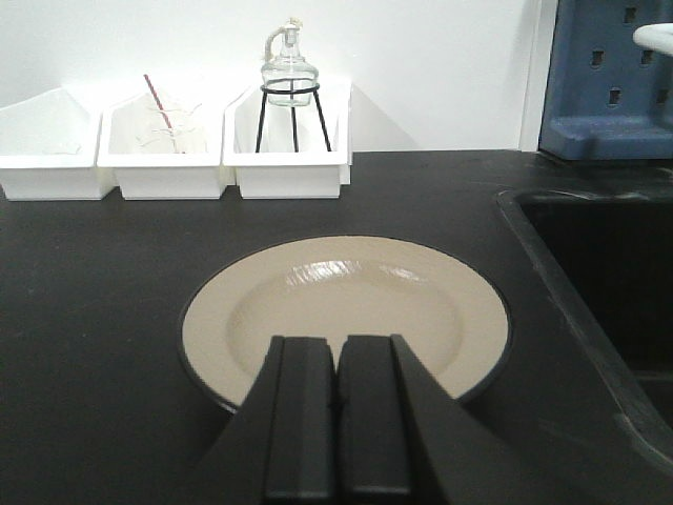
Q1. what is distance of the point at [514, 47] to the camera
A1. ~77.5 centimeters

Q2. Report the depth value at the point at [119, 370].
A2. ~38.4 centimeters

Q3. Which is farther out, the point at [81, 356] or the point at [109, 428]?
A3. the point at [81, 356]

Q4. Between the point at [514, 47] and the point at [119, 370], what's the distance?
A4. ~69.1 centimeters

Q5. camera to the point at [345, 214] distance pls
A5. ~62.3 centimeters

Q6. Which of the point at [345, 271] or the point at [637, 488] is the shorter distance from the camera?
A6. the point at [637, 488]

Q7. How far apart, point to point, are the point at [637, 488] and the point at [109, 428]?
A7. ~31.1 centimeters

